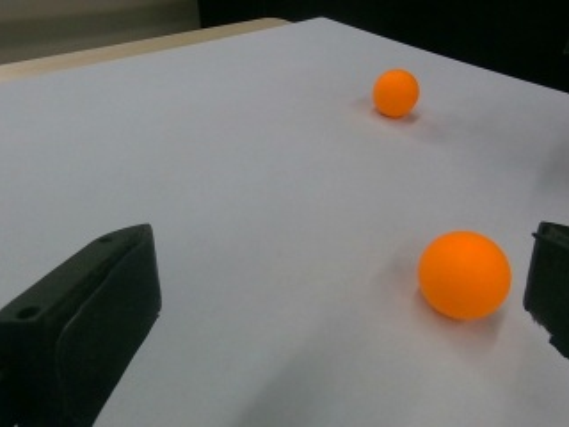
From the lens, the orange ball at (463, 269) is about 16.5 centimetres away.
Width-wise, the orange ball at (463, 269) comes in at 3.9 centimetres.
